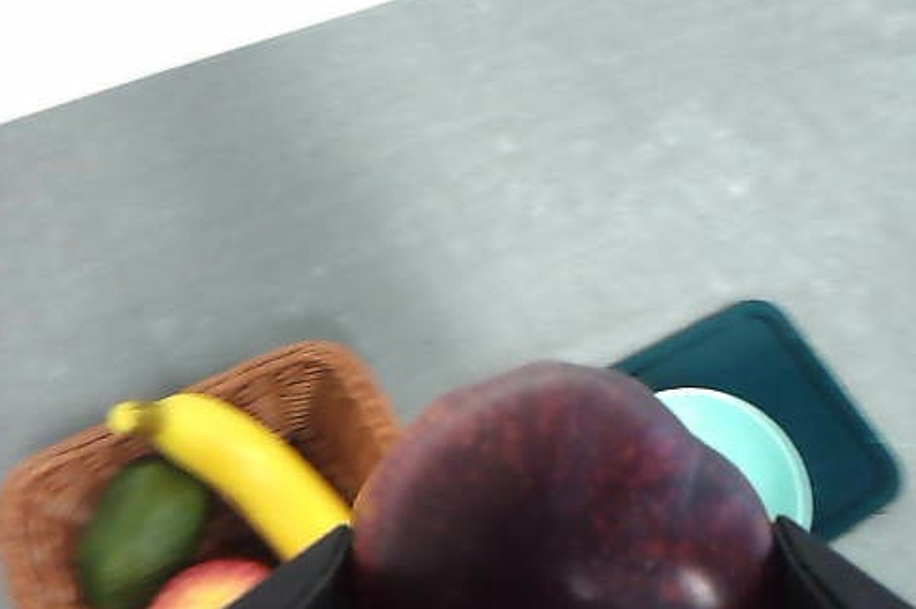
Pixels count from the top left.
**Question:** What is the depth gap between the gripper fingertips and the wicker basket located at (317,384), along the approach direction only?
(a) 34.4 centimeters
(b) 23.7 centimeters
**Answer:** (a)

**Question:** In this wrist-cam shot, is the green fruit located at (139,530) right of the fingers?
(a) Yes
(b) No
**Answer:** (b)

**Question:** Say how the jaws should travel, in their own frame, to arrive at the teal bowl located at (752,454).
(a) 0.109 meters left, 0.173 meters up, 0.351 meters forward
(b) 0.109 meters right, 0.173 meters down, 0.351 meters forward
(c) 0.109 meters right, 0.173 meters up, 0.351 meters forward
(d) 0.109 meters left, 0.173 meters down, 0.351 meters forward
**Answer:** (b)

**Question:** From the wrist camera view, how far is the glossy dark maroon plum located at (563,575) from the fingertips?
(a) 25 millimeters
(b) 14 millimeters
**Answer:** (a)

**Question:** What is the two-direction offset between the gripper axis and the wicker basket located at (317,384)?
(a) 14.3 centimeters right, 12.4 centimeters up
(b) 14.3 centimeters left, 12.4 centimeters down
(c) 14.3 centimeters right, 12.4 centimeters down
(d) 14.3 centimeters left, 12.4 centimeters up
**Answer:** (b)

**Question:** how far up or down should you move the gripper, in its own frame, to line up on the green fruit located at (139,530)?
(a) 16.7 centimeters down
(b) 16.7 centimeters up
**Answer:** (a)

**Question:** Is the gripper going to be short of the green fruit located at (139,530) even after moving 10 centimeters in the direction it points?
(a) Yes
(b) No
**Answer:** (a)

